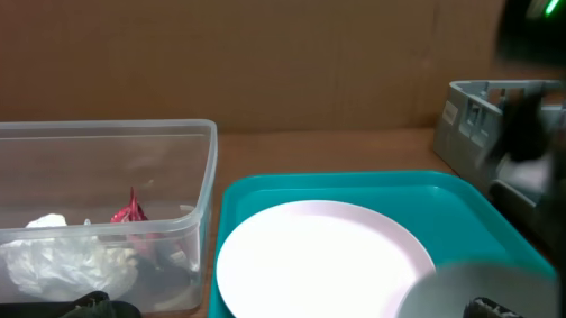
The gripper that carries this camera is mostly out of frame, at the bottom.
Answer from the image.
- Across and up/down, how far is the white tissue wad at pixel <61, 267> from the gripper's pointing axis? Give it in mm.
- left 154 millimeters, down 87 millimeters
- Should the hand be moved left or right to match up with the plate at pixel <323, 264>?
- right
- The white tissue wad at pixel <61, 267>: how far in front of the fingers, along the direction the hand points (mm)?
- about 123 millimeters
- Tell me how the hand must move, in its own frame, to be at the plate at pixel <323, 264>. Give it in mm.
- right 31 millimeters, down 141 millimeters, forward 196 millimeters
